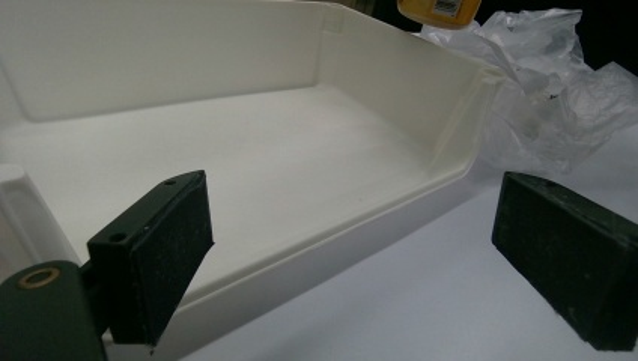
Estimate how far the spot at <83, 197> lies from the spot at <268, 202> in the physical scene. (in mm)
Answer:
I'd say 106 mm.
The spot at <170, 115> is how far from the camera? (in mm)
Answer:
That's 265 mm.
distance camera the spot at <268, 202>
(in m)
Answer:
Around 0.206 m.
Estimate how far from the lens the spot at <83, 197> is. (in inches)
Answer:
Approximately 7.4 in.
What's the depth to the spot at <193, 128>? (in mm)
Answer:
Approximately 256 mm.
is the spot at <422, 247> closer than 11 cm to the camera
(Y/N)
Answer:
N
